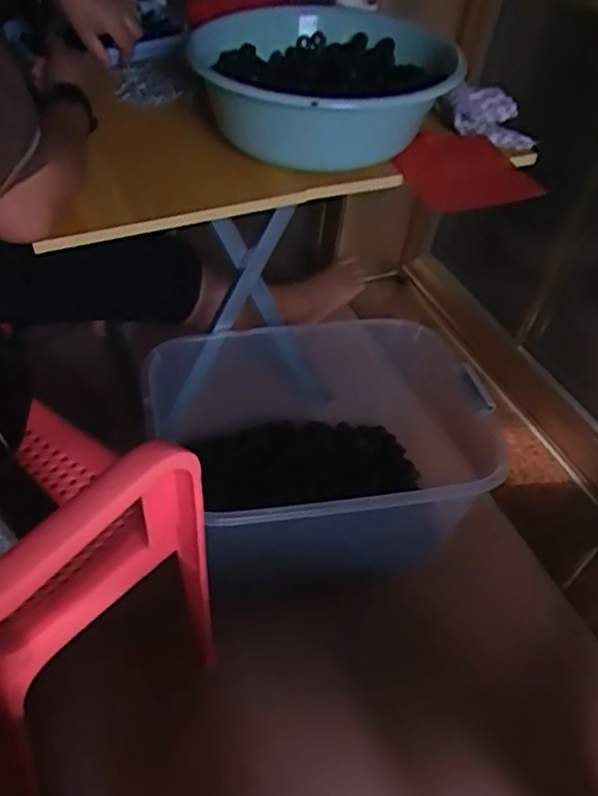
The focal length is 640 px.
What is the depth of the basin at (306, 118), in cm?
71.8
